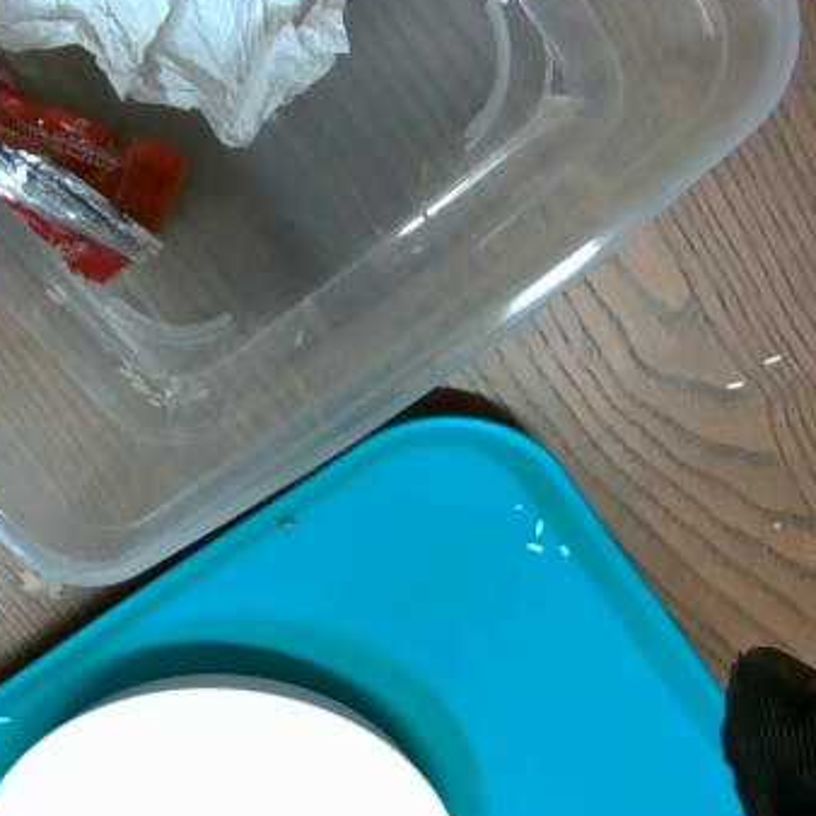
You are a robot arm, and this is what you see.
<question>how much left or right till im lined up with the teal tray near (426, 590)
(Unit: cm) Just the number. Use signs: + is right.</question>
<answer>+2.6</answer>
<question>how far ahead along the gripper direction is the teal tray
(Unit: cm) Just the number.</question>
<answer>15.7</answer>
